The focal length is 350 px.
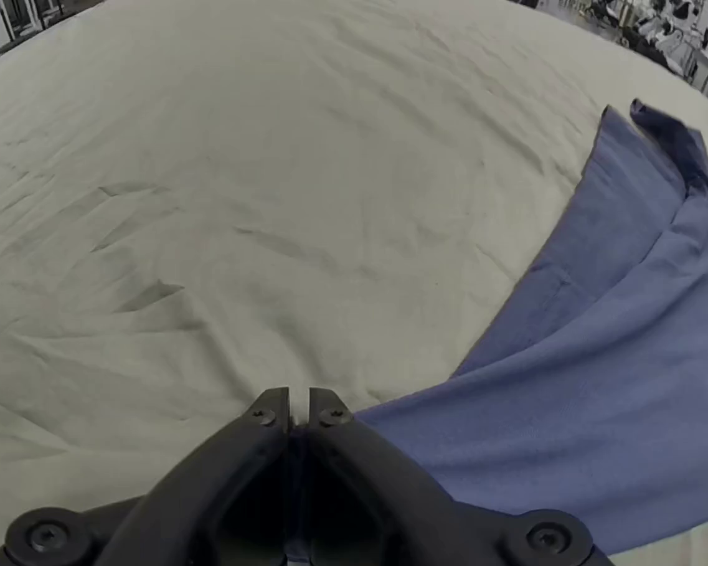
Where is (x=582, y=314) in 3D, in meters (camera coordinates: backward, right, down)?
(-0.163, 0.121, 0.019)

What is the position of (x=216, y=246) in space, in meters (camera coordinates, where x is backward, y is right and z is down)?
(-0.147, -0.061, -0.016)

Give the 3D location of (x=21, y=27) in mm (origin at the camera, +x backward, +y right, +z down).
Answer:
(-1932, -3652, -2804)

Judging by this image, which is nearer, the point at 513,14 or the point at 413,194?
the point at 413,194

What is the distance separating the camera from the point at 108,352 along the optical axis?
0.371ft

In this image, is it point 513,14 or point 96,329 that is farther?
point 513,14

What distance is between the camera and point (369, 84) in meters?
0.245

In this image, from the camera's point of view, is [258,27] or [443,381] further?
[258,27]

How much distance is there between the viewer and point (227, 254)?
146 mm

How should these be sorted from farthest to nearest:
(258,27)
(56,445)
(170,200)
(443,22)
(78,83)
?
(443,22)
(258,27)
(78,83)
(170,200)
(56,445)

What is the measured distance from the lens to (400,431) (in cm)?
12.5

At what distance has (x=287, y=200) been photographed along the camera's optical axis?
0.552 ft

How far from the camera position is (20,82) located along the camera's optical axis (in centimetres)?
20.9

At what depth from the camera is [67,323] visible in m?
0.114

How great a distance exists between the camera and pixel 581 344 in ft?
0.445

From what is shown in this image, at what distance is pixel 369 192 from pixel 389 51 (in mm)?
208

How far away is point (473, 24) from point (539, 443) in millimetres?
539

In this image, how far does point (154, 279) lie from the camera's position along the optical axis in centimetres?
13.3

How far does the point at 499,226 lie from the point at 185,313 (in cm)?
16.2

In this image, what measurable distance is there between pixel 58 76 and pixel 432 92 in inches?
14.10

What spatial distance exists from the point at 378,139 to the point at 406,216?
6.4cm

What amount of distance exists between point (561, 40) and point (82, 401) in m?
0.797

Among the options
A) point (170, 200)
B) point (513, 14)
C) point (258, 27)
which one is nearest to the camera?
point (170, 200)
